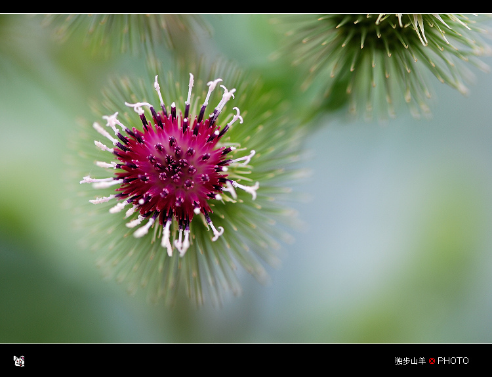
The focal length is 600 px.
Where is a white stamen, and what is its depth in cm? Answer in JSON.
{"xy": [166, 238], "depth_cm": 7.8}
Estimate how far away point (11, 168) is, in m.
0.114
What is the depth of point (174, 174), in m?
0.083
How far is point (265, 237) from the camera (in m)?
0.089
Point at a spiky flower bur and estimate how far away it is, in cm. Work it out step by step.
Location: (190, 182)
Opposite edges: (155, 299), (222, 70)
Span in the image = sqrt((222 - 155)**2 + (299 - 70)**2) = 239 px
Physical span ~ 3.6 cm
Depth = focal length * physical span / span in the image = 600 * 3.6 / 239 = 9.0 cm
